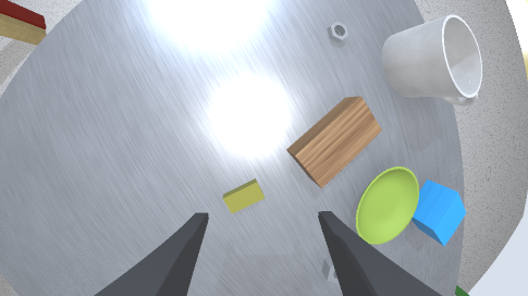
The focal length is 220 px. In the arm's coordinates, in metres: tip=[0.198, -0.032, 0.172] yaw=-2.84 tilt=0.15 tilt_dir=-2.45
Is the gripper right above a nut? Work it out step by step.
Nut: at (340, 28)
Spot straight below the gripper: (248, 169)
Error right in the image ≈ 0.100 m
Error up in the image ≈ 0.151 m
Image right, in the arm's axes = (cos(yaw), sin(yaw)) = (cos(-2.84), sin(-2.84)) = (-0.955, -0.297)
Image up, in the arm's axes = (-sin(yaw), cos(yaw)) = (0.297, -0.955)
Move = error right × image right + error up × image up = 0.100 × (-0.955, -0.297) + 0.151 × (0.297, -0.955) = (-0.051, -0.174) m
Target = tip + move = (0.198, -0.032) + (-0.051, -0.174) = (0.147, -0.206) m
Distance to move = √((-0.051)² + (-0.174)²) = 0.181 m
Lined up (within 0.02 m)? 0.181 ≥ 0.02, so no
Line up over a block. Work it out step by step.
Block: at (243, 196)
Spot straight below the gripper: (248, 169)
Error right in the image ≈ -0.007 m
Error up in the image ≈ -0.024 m
Image right, in the arm's axes = (cos(yaw), sin(yaw)) = (cos(-2.84), sin(-2.84)) = (-0.955, -0.297)
Image up, in the arm's axes = (-sin(yaw), cos(yaw)) = (0.297, -0.955)
Move = error right × image right + error up × image up = -0.007 × (-0.955, -0.297) + (-0.024) × (0.297, -0.955) = (0.000, 0.025) m
Target = tip + move = (0.198, -0.032) + (0.000, 0.025) = (0.198, -0.007) m
Distance to move = √(0.000² + 0.025²) = 0.025 m
Lined up before moving (within 0.02 m)? 0.025 ≥ 0.02, so no
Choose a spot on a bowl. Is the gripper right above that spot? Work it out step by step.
Bowl: at (387, 205)
Spot straight below the gripper: (248, 169)
Error right in the image ≈ 0.178 m
Error up in the image ≈ -0.058 m
Image right, in the arm's axes = (cos(yaw), sin(yaw)) = (cos(-2.84), sin(-2.84)) = (-0.955, -0.297)
Image up, in the arm's axes = (-sin(yaw), cos(yaw)) = (0.297, -0.955)
Move = error right × image right + error up × image up = 0.178 × (-0.955, -0.297) + (-0.058) × (0.297, -0.955) = (-0.187, 0.003) m
Target = tip + move = (0.198, -0.032) + (-0.187, 0.003) = (0.011, -0.029) m
Distance to move = √((-0.187)² + 0.003²) = 0.187 m
Lined up (within 0.02 m)? 0.187 ≥ 0.02, so no
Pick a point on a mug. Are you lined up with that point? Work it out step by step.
Mug: at (427, 64)
Spot straight below the gripper: (248, 169)
Error right in the image ≈ 0.161 m
Error up in the image ≈ 0.109 m
Image right, in the arm's axes = (cos(yaw), sin(yaw)) = (cos(-2.84), sin(-2.84)) = (-0.955, -0.297)
Image up, in the arm's axes = (-sin(yaw), cos(yaw)) = (0.297, -0.955)
Move = error right × image right + error up × image up = 0.161 × (-0.955, -0.297) + 0.109 × (0.297, -0.955) = (-0.121, -0.152) m
Target = tip + move = (0.198, -0.032) + (-0.121, -0.152) = (0.077, -0.184) m
Distance to move = √((-0.121)² + (-0.152)²) = 0.194 m
Lined up (within 0.02 m)? 0.194 ≥ 0.02, so no
